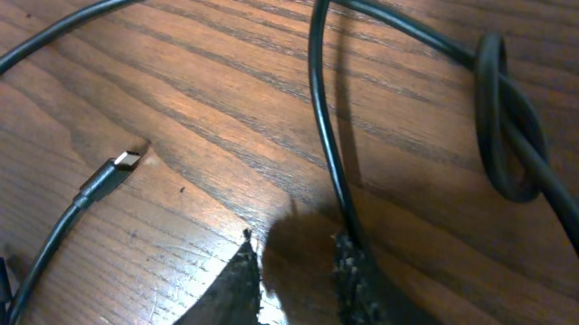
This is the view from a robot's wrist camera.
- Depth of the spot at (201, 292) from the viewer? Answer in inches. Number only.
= 4.3
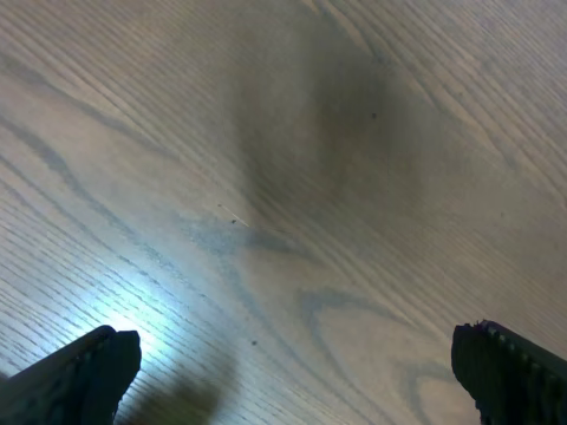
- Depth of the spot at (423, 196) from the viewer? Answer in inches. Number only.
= 13.4
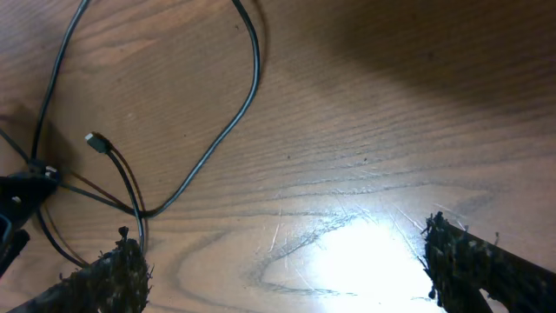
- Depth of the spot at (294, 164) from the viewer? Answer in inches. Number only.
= 8.6
